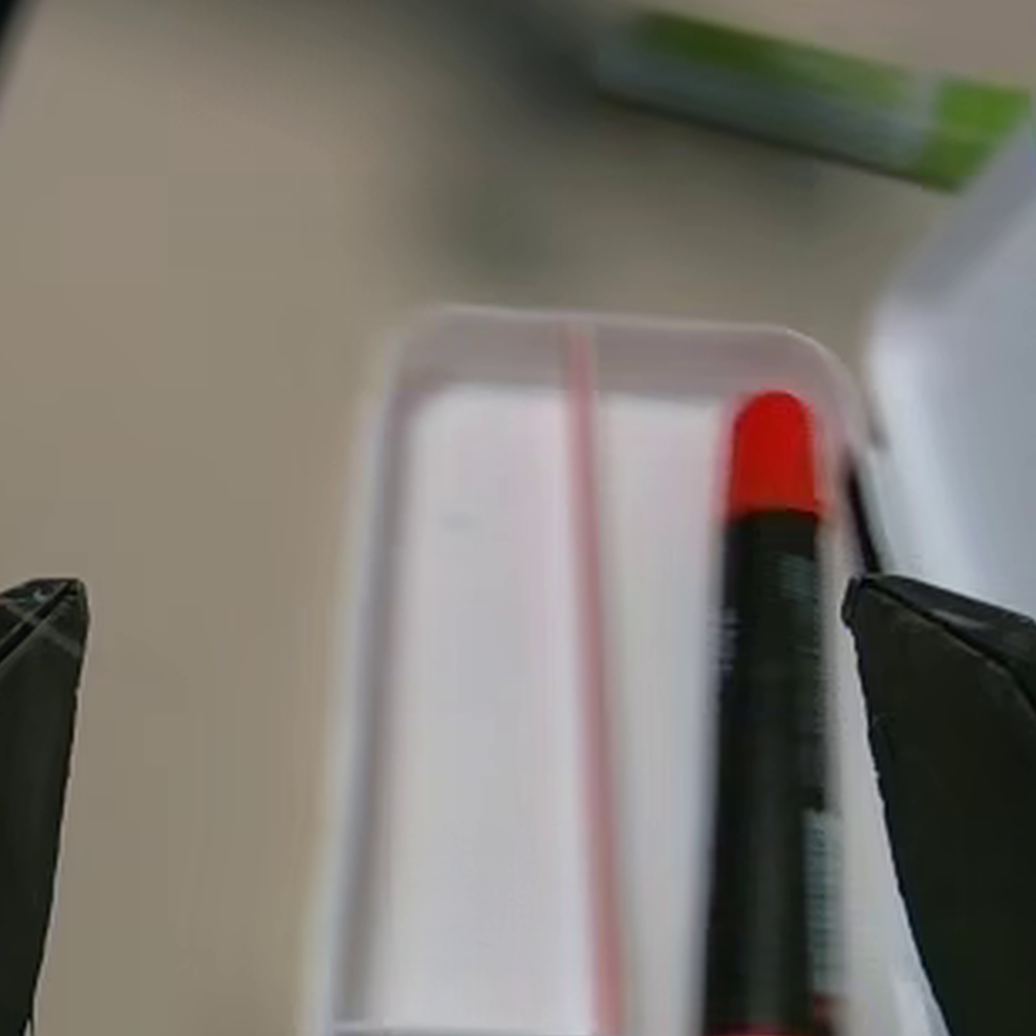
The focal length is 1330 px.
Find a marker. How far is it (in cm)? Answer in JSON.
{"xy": [768, 1030], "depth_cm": 15.8}
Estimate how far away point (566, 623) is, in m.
0.218
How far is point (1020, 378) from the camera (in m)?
0.194
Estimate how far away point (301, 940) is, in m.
0.187
